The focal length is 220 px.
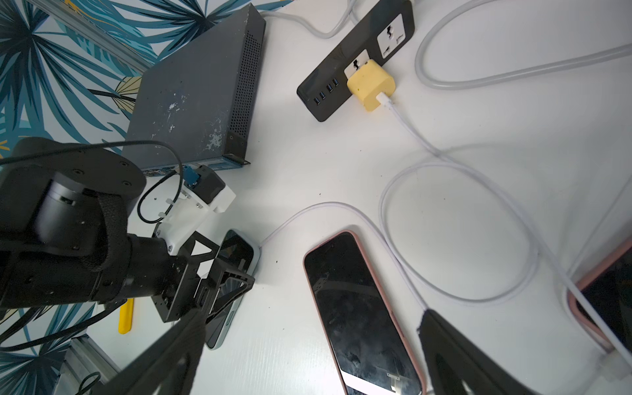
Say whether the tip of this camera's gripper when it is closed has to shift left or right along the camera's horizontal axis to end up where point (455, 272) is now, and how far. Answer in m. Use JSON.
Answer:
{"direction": "right", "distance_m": 0.129}

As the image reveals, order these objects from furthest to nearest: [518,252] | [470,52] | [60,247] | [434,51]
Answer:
[434,51] > [470,52] > [518,252] > [60,247]

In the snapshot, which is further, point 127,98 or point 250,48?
point 127,98

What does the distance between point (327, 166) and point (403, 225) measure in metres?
0.12

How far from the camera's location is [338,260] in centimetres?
24.7

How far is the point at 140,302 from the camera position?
0.44m

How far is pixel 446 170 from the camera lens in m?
0.23

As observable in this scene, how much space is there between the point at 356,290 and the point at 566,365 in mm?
152

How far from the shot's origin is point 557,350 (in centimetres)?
15.7

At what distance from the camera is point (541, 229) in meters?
0.18

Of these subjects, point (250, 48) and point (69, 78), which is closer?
point (250, 48)

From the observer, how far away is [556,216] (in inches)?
6.91

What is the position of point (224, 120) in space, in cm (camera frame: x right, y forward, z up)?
(-14.6, 37.5, 11.7)

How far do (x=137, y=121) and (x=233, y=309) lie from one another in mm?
546

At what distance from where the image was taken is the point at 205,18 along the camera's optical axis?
1.732ft

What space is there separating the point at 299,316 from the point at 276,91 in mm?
341

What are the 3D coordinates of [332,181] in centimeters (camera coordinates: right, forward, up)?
(2.7, 29.0, 1.7)

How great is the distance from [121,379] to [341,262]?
0.20 metres

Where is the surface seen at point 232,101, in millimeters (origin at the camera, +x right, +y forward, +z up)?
(-133, 377, 148)

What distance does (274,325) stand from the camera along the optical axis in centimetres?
27.8

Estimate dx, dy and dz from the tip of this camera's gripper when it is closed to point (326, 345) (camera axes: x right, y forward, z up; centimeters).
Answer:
(1.6, 14.6, -10.2)

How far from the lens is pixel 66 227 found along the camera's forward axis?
0.512ft

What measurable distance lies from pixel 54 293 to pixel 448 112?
0.38m

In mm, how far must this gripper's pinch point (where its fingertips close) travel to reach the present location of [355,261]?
151

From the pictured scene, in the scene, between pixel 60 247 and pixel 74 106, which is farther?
pixel 74 106

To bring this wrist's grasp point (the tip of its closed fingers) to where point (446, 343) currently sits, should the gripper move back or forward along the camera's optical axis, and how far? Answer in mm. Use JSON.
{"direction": "back", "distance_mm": 18}

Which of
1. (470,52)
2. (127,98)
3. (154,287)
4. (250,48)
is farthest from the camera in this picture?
(127,98)
